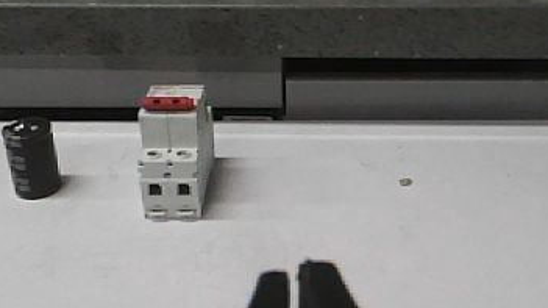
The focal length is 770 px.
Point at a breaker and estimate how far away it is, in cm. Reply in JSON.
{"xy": [174, 155], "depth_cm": 46.3}
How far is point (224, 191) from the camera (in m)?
0.51
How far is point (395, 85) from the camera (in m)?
0.58
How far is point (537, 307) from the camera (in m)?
0.40
